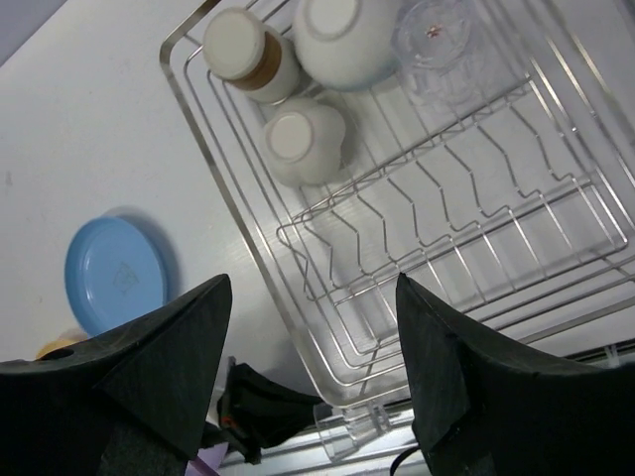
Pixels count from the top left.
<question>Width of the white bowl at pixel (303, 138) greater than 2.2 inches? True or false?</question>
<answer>true</answer>
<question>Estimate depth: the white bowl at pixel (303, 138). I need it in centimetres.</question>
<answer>39.2 centimetres</answer>
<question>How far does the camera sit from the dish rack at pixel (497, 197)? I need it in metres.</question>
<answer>0.390 metres</answer>
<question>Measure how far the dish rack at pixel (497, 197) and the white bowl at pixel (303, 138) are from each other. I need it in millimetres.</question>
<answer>205 millimetres</answer>
